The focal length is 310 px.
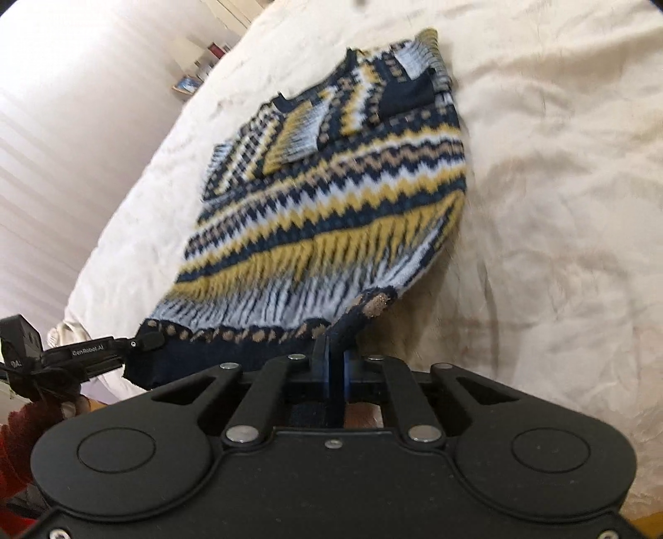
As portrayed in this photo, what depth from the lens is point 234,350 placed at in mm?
273

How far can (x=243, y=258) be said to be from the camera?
12.94 inches

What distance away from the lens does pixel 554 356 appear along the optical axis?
0.472ft

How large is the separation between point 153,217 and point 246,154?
13.11 inches

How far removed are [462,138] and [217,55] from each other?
204.3cm

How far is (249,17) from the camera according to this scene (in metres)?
1.302

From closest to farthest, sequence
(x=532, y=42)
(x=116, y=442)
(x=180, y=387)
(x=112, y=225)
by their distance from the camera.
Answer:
(x=116, y=442) < (x=180, y=387) < (x=532, y=42) < (x=112, y=225)

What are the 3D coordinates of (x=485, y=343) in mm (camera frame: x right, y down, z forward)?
(93, 44, 175)

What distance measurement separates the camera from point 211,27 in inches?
55.52

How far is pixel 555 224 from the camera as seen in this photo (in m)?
0.165

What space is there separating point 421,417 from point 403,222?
0.587 ft

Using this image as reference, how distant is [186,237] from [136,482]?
1.606 ft

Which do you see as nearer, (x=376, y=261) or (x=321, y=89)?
(x=376, y=261)

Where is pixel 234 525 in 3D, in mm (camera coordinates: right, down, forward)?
(-16, 38, 33)

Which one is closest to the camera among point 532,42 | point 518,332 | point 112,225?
point 518,332

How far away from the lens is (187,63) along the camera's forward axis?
4.990 feet

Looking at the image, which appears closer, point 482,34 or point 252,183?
point 482,34

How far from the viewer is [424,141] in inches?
9.59

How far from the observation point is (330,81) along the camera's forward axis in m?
0.406

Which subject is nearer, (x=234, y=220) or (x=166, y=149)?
(x=234, y=220)

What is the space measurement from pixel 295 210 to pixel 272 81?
472mm

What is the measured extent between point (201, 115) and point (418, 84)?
2.509 ft

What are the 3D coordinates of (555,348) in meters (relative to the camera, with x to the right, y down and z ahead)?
(0.129, 0.045, 0.145)
